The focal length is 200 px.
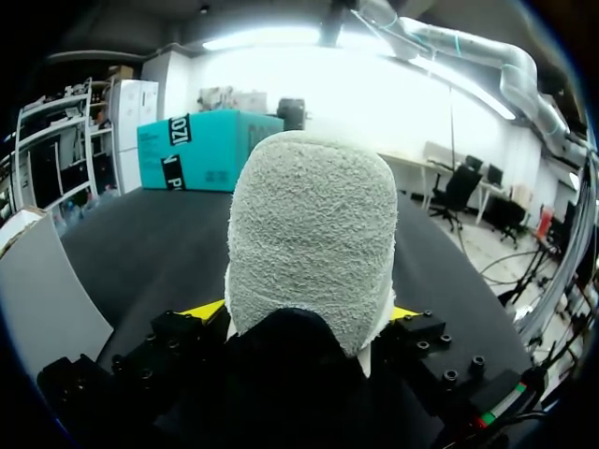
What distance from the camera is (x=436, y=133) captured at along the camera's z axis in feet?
8.21

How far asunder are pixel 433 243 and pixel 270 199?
11.18 inches

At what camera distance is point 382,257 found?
63mm

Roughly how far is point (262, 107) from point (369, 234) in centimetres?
298.3

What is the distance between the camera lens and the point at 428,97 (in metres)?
2.25

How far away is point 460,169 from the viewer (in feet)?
5.56

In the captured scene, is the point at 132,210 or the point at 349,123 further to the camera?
the point at 349,123

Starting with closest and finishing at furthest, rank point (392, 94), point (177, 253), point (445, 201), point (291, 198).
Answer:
point (291, 198), point (177, 253), point (445, 201), point (392, 94)

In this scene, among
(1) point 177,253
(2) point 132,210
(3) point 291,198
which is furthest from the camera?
(2) point 132,210

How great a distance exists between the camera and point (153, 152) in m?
0.32

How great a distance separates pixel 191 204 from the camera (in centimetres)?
30.0

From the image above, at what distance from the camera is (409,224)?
0.30 metres

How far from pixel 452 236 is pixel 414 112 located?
205.1 centimetres

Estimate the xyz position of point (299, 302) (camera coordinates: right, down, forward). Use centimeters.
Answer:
(0.0, 2.5, 6.3)

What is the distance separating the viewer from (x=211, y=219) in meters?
0.26

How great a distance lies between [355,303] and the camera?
0.210 feet

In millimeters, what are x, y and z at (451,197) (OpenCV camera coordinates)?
(1948, -408, 1968)

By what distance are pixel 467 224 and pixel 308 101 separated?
3.28 m

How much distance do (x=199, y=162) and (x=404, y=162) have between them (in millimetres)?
2696

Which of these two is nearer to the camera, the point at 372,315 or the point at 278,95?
the point at 372,315

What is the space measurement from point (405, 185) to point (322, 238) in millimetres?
3645

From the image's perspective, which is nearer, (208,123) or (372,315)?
(372,315)

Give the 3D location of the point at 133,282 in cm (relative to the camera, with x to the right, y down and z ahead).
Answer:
(-15.8, 5.1, 13.3)
